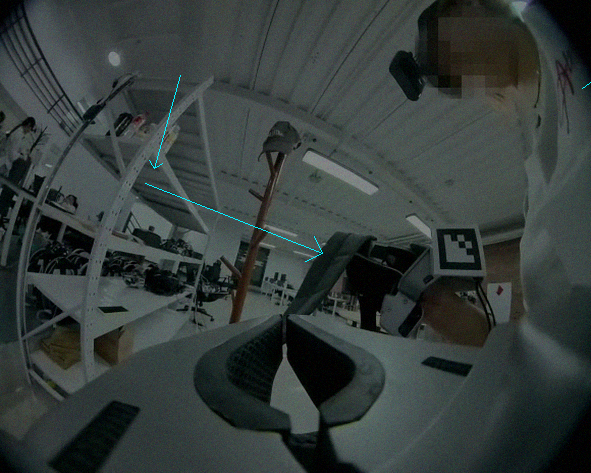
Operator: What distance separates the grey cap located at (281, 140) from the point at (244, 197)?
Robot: 3.67 m
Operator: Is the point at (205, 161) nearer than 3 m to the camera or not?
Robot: yes
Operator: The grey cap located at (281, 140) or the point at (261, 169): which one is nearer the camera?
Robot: the grey cap located at (281, 140)
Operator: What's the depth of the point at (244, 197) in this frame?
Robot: 3.88 m
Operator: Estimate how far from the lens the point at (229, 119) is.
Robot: 1.76 m
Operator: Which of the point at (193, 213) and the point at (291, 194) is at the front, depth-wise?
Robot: the point at (193, 213)
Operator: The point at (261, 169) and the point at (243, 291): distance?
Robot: 2.80 m
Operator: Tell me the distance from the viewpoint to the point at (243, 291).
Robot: 0.44 m
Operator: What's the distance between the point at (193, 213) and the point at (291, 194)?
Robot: 2.40 m
